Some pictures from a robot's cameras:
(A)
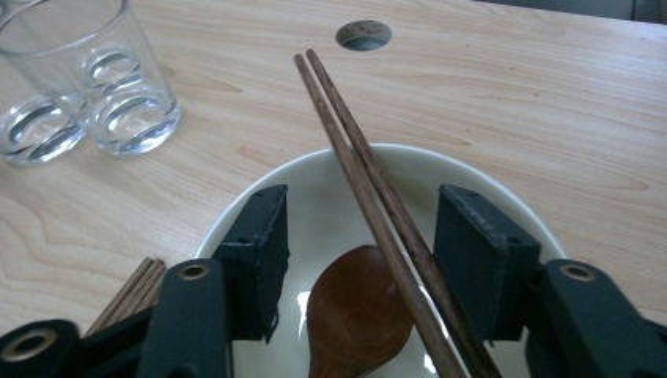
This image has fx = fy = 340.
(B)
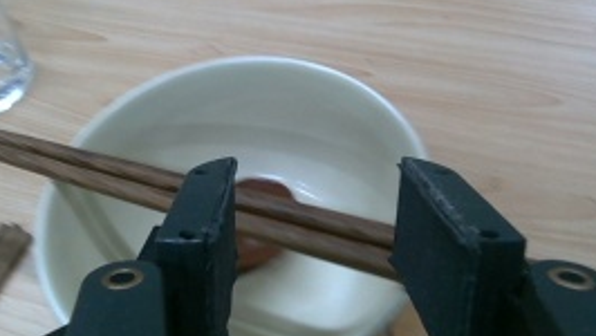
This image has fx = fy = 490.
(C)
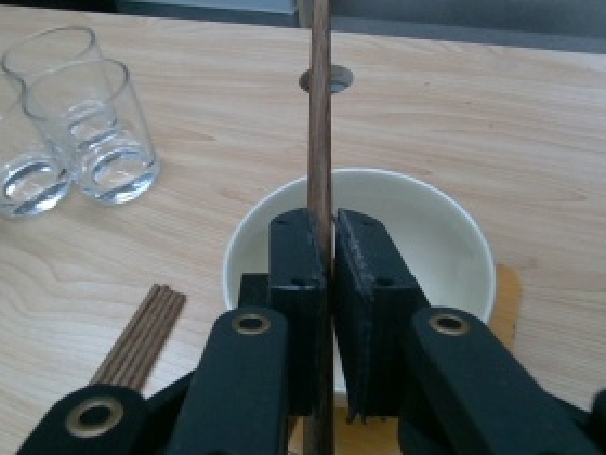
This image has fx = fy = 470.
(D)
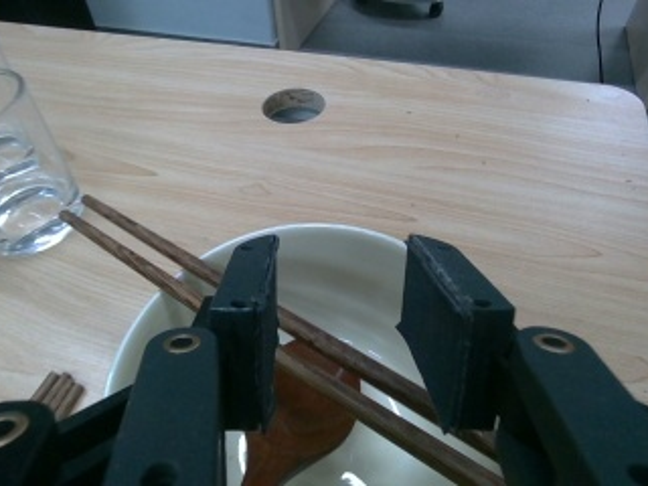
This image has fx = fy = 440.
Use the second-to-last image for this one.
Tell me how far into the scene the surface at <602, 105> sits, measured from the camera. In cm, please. 36.9 cm
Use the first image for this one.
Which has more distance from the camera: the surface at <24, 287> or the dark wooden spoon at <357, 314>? The surface at <24, 287>
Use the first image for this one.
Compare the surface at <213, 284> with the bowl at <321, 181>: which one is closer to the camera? The surface at <213, 284>
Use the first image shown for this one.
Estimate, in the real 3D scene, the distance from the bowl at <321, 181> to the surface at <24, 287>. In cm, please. 18.4 cm
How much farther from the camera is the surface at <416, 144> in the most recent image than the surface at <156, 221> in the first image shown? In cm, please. 9.9 cm
